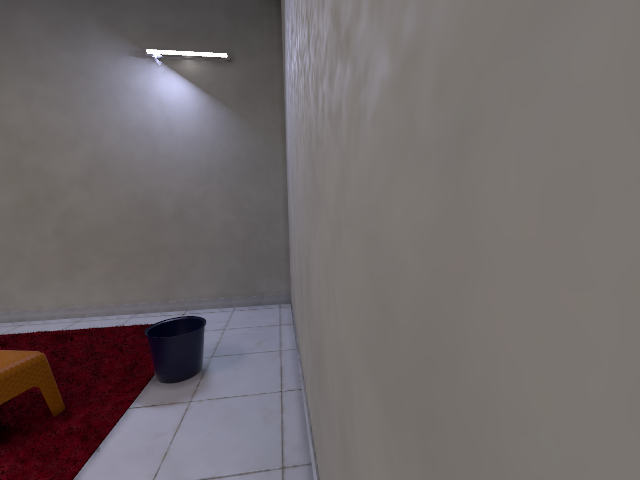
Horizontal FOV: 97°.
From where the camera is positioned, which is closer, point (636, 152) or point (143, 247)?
point (636, 152)

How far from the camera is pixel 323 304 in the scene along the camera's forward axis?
0.587 metres

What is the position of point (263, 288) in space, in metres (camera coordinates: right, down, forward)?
(-0.507, 0.435, 2.559)

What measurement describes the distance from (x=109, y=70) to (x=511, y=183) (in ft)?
9.960

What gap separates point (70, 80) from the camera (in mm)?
2204

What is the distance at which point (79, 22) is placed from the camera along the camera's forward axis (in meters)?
2.179

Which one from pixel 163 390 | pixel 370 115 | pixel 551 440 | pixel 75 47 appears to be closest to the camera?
pixel 551 440

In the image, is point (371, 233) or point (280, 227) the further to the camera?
point (280, 227)

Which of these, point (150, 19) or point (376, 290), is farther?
point (150, 19)

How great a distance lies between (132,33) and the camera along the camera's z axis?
2236 millimetres

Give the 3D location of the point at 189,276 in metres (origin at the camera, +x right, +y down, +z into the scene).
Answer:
(-1.125, 0.315, 2.459)

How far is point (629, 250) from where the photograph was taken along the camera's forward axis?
0.228 feet

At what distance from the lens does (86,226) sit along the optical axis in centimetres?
231.0

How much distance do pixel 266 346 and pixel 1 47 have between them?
294.3 cm

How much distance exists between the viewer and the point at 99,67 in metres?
2.224

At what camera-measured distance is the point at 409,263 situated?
18.9 centimetres

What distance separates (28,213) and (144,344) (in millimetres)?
1527

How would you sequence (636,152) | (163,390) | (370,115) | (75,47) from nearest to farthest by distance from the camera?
(636,152) < (370,115) < (163,390) < (75,47)

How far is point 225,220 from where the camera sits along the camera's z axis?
2.461 metres

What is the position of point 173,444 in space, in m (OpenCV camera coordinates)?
(-0.525, 0.733, 1.022)

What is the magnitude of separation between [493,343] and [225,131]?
8.595 feet

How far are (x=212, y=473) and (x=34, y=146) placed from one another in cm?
271.1

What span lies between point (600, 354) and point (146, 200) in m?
2.758
